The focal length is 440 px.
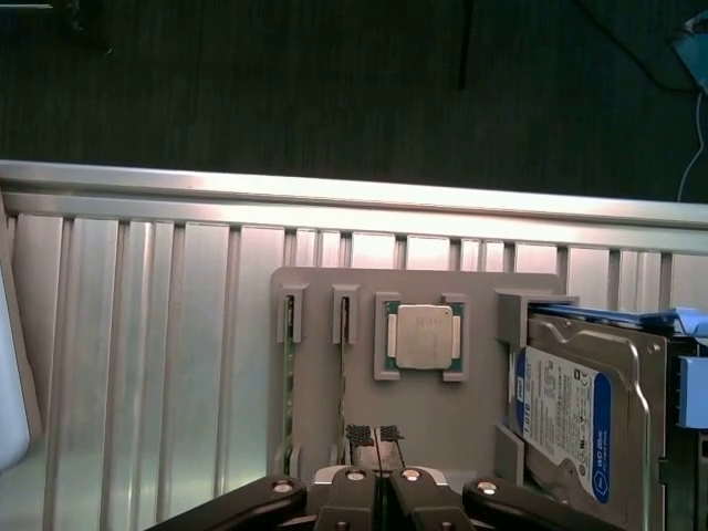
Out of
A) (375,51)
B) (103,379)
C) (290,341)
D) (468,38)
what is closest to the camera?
(290,341)

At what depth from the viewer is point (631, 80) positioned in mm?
1229

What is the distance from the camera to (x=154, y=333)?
311 millimetres

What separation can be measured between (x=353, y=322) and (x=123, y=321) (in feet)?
0.55

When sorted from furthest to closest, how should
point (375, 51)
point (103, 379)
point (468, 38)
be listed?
point (375, 51) → point (468, 38) → point (103, 379)

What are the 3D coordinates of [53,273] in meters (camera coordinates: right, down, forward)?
(-0.214, 0.002, 0.308)

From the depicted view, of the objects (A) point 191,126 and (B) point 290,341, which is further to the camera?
(A) point 191,126

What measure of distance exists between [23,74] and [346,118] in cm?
86.0

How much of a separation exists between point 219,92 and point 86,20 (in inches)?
13.44

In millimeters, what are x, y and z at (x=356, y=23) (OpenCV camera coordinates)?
(10, -679, 1189)

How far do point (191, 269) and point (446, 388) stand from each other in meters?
0.20

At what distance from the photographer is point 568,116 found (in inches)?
47.54

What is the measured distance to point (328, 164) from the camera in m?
1.17

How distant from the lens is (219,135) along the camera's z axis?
115.8cm

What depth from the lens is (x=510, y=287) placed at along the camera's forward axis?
12.28 inches

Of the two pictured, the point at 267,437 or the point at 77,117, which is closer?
the point at 267,437

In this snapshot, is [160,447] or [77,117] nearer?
[160,447]

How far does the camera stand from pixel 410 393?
30.4 cm

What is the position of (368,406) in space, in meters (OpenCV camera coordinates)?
(0.011, 0.095, 0.303)

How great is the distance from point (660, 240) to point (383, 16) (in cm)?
111.4

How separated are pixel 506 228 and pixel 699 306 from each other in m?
0.16

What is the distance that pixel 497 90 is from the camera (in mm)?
1199

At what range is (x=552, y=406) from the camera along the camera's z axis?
241mm
